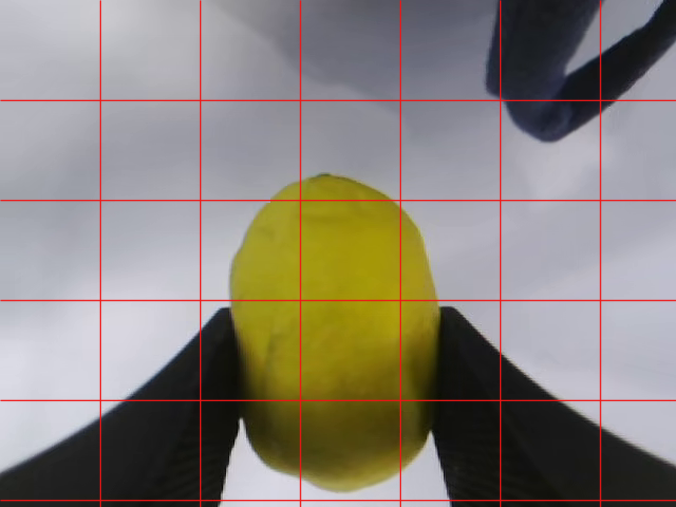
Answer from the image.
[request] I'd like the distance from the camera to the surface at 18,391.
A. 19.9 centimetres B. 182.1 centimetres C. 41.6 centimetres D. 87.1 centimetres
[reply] A.
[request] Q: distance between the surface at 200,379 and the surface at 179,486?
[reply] 1.7 centimetres
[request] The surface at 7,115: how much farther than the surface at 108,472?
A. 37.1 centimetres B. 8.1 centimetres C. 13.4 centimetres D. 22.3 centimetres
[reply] C.
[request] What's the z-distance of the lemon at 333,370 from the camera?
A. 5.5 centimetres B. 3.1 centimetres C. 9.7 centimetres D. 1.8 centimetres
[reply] C.
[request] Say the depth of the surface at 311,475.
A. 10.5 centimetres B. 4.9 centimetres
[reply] A.
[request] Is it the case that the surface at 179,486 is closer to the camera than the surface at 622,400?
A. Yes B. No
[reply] A.
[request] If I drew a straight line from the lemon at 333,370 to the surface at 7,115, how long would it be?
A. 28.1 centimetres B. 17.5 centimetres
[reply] B.
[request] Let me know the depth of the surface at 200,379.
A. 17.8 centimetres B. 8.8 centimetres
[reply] B.
